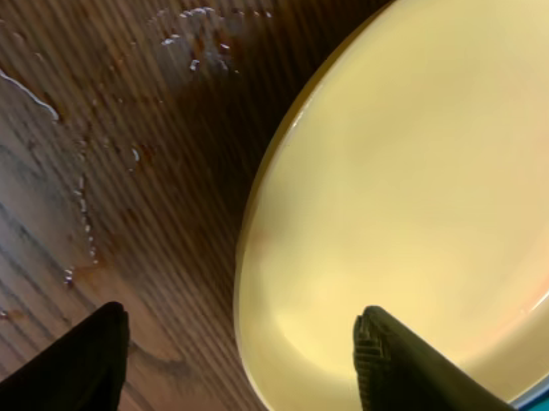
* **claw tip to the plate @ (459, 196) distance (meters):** 0.111
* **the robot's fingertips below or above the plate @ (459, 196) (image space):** below
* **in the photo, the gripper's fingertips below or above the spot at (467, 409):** above
